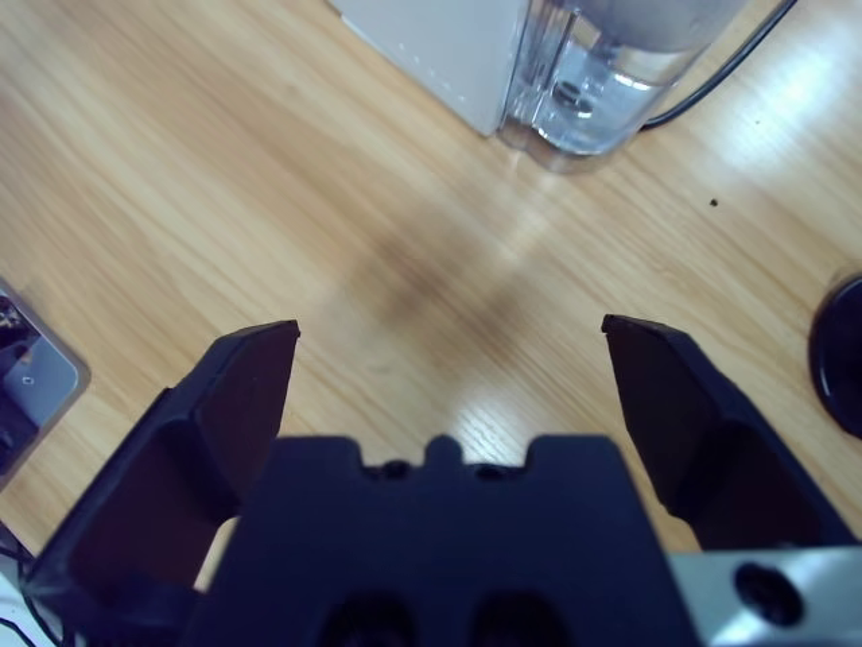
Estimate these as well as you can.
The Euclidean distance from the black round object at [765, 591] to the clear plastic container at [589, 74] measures 7.7 inches.
